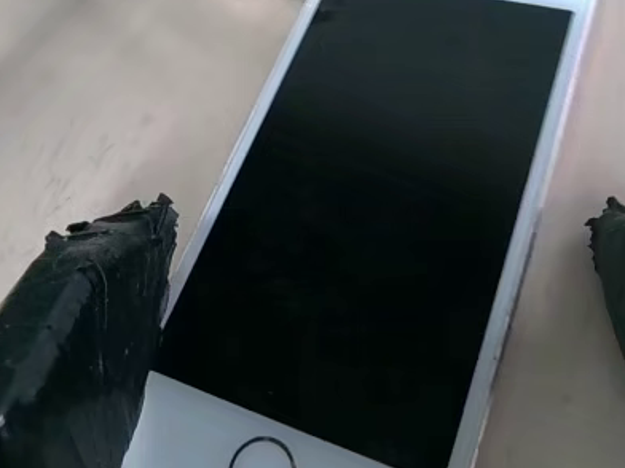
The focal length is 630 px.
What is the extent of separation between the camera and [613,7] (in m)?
0.119

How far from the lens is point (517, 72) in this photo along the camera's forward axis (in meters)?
0.111

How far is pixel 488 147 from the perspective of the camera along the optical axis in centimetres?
10.6

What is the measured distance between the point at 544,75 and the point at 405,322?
52 mm

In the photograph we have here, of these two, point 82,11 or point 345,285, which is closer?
point 345,285

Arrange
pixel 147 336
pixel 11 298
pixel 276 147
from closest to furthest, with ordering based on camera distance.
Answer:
pixel 11 298 < pixel 147 336 < pixel 276 147

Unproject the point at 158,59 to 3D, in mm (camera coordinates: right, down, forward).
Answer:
(-34, -38, 135)

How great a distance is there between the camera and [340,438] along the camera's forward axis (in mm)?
91

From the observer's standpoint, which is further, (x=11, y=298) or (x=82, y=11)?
(x=82, y=11)

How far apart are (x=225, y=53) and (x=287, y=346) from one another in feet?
0.217

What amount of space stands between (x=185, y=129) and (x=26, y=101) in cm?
4.1

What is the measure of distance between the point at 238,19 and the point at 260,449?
0.088m

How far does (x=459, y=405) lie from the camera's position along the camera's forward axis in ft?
0.297

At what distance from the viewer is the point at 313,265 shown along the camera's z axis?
0.335 feet

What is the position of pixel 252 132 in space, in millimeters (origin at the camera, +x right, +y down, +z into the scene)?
(-11, -19, 119)

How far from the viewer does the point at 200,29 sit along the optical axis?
13.6 centimetres

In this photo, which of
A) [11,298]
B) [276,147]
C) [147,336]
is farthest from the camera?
[276,147]

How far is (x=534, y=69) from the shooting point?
111mm

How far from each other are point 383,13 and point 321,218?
0.046 m

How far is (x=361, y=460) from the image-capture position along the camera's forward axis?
8.9 cm

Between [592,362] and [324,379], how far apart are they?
40 millimetres

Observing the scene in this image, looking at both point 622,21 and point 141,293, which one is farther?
point 622,21

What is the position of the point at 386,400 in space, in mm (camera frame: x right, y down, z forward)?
(11, 24, 92)
